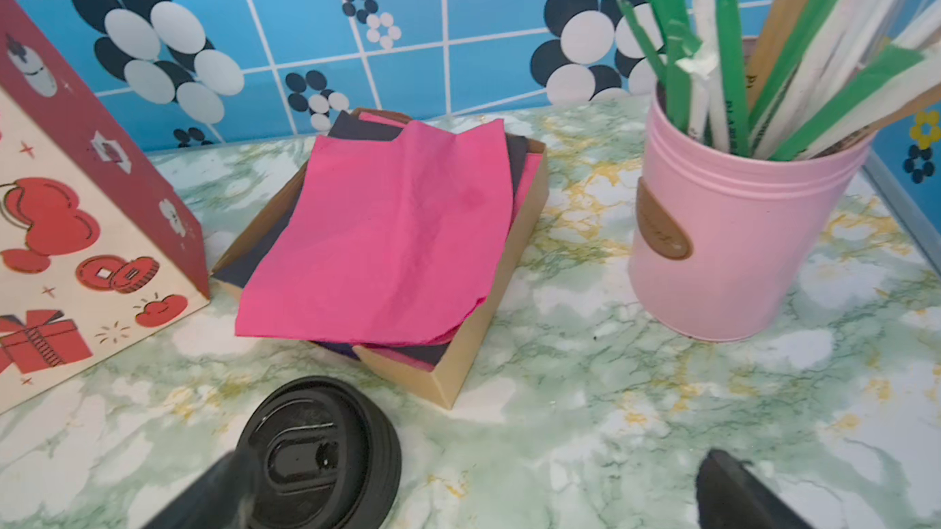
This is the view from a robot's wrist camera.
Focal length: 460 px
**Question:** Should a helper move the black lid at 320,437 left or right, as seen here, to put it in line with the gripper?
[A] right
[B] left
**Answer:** [A] right

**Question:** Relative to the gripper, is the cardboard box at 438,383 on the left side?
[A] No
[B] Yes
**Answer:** [B] Yes

